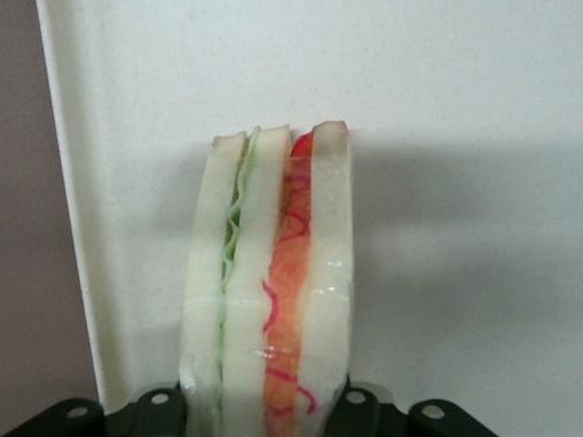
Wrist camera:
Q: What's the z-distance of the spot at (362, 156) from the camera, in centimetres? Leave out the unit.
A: 16.5
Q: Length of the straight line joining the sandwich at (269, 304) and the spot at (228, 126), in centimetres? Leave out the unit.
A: 7.5
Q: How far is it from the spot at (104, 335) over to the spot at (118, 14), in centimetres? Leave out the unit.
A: 12.5
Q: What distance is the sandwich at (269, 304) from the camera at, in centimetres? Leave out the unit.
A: 12.0
